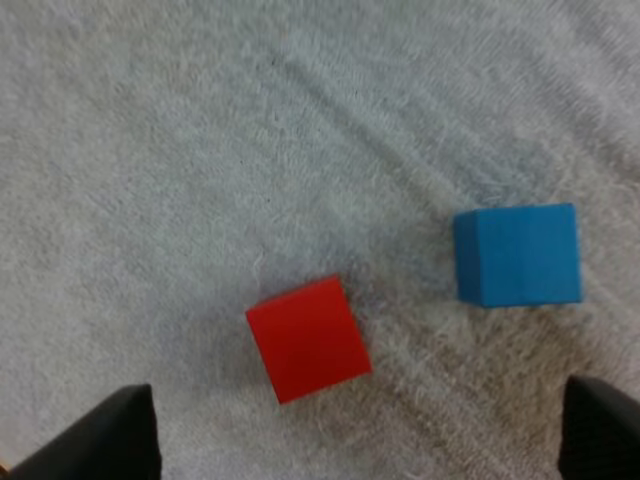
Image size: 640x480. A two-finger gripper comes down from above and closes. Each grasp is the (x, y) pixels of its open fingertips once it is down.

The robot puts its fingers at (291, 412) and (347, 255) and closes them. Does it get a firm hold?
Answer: Yes

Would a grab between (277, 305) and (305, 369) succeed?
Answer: No

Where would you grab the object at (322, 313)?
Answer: [[241, 356], [376, 305]]

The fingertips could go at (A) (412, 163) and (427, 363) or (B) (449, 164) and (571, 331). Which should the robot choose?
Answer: B

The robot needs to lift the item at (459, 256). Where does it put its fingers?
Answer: [[496, 154], [517, 354]]

